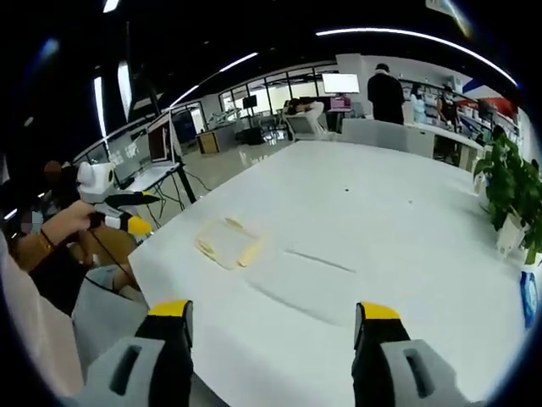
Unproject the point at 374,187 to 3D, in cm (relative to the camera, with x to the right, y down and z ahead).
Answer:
(33.5, -9.8, 51.0)

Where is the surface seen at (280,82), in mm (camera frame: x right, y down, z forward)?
(280, -4416, 4623)

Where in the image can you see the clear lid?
(298, 280)

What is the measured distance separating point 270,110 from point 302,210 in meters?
5.788

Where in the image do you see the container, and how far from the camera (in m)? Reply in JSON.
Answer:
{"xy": [227, 243], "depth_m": 0.425}

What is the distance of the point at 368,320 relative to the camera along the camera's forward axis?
0.241ft

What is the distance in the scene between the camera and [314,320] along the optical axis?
24.0cm

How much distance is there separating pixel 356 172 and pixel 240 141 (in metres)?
4.845

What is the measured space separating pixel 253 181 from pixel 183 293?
0.497 m

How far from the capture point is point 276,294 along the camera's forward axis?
0.293 m

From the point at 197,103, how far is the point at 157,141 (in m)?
6.057

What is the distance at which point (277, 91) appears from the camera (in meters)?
4.816

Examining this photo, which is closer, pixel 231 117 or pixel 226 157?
pixel 226 157

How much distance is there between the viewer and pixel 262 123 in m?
4.834

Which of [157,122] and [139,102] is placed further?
[139,102]

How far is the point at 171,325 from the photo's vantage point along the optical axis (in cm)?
6.9

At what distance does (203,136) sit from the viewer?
14.546 ft

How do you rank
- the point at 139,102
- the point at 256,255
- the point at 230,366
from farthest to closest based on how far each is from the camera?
the point at 139,102
the point at 256,255
the point at 230,366

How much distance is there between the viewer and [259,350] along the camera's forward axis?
0.701 ft
